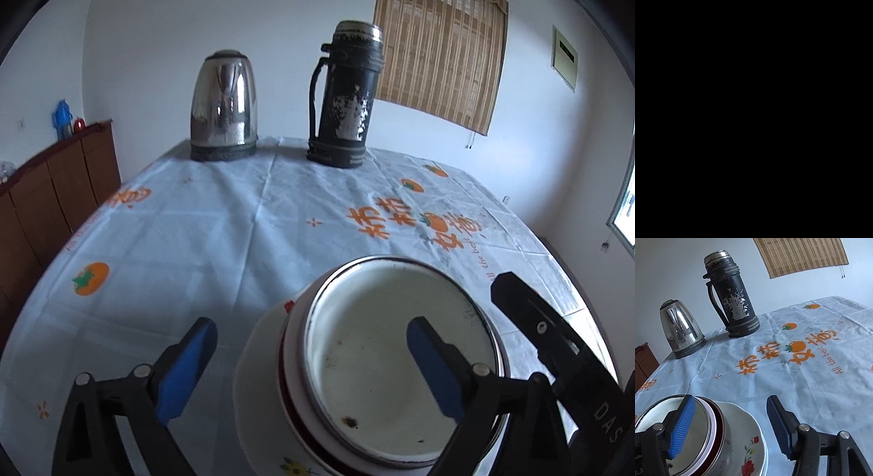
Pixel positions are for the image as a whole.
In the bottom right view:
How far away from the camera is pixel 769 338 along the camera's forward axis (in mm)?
458

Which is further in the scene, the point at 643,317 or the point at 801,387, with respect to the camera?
the point at 643,317

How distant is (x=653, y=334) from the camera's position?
192.4 centimetres

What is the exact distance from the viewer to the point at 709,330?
1882mm

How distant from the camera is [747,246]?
4.522 ft

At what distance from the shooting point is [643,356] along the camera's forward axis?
6.184 feet

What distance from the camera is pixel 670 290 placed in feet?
5.239

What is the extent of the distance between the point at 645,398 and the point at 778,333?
1.581 feet

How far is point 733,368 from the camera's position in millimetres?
367

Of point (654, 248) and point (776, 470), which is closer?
point (776, 470)

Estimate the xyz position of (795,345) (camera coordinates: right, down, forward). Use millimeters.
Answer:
(108, -29, 371)

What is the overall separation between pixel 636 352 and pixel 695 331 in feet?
6.322

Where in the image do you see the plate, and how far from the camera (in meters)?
(747, 436), 0.154 meters

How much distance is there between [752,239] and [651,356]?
2.353 metres

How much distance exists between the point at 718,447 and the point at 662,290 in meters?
2.160

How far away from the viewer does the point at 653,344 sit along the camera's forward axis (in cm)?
202.2

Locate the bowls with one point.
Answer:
(702,448)

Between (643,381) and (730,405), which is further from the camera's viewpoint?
(643,381)

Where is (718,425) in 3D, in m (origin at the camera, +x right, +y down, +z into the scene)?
(-0.030, 0.062, 0.121)
